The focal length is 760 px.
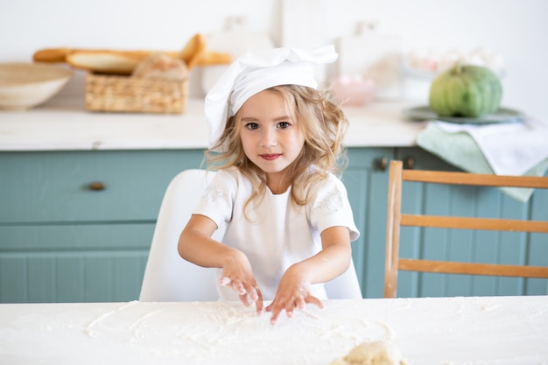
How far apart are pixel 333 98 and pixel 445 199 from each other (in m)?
0.84

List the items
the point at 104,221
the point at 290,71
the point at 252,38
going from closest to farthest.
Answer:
the point at 290,71, the point at 104,221, the point at 252,38

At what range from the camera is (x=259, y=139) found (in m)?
1.33

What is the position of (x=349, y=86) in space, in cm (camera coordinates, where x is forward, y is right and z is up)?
(253, 25, 32)

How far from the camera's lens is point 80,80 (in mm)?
2609

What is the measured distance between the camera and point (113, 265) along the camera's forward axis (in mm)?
2123

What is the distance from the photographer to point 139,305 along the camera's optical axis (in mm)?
1132

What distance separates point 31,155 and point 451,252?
122 cm

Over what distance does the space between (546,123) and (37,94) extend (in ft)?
5.05

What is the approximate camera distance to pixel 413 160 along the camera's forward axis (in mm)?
2148

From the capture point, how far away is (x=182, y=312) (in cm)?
110

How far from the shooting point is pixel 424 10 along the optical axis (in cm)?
271

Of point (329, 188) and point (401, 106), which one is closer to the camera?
point (329, 188)

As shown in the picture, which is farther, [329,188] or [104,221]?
[104,221]

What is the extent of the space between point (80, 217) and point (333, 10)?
1172 mm

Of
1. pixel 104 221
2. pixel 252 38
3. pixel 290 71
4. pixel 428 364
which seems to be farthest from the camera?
pixel 252 38

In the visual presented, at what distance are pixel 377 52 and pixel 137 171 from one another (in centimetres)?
105

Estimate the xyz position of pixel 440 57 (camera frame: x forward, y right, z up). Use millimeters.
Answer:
(2594, 566, 425)

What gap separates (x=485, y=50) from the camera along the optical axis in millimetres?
2602

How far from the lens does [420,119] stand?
2287 millimetres

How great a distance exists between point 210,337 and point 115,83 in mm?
1442

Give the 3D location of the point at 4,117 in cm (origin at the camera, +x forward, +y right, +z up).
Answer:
(226, -80, 19)

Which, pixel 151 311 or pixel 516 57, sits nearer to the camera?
pixel 151 311
